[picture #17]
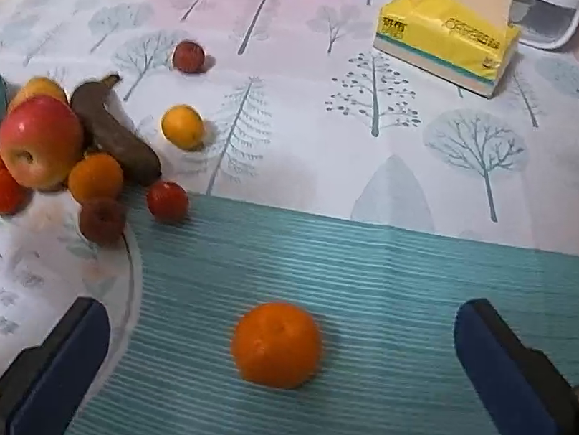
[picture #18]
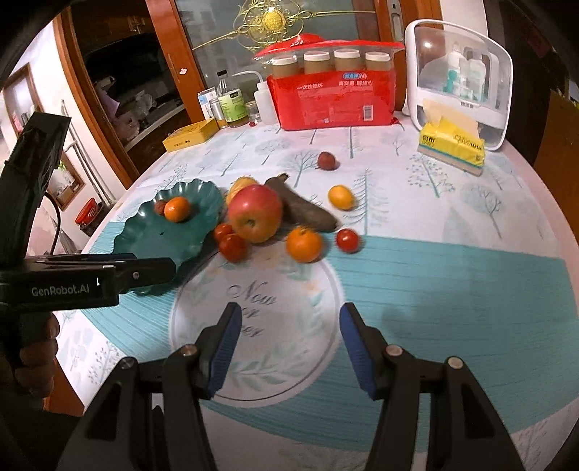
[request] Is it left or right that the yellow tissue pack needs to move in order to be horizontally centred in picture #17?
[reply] left
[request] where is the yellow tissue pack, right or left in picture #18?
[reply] right
